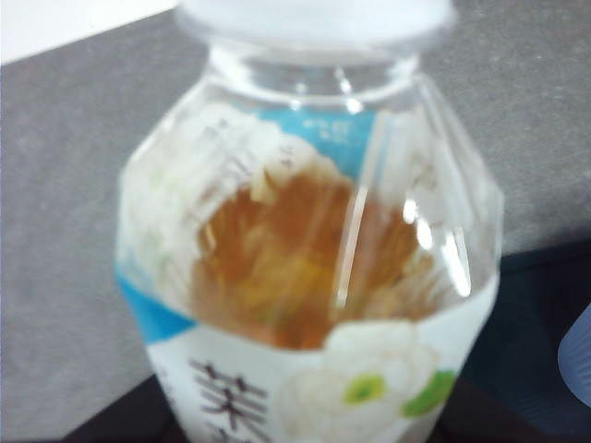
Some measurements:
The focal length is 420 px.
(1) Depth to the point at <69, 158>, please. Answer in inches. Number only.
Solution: 18.3
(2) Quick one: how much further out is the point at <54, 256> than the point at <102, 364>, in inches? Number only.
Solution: 2.3
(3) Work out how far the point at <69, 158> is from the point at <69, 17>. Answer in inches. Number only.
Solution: 7.6
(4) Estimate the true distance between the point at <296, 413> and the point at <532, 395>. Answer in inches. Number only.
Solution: 10.8
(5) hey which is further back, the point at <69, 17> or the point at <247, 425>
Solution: point at <69, 17>
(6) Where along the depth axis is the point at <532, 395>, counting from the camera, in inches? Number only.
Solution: 10.8
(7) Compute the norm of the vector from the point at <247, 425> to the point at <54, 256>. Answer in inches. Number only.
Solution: 15.8
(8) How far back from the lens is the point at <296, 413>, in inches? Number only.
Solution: 2.4
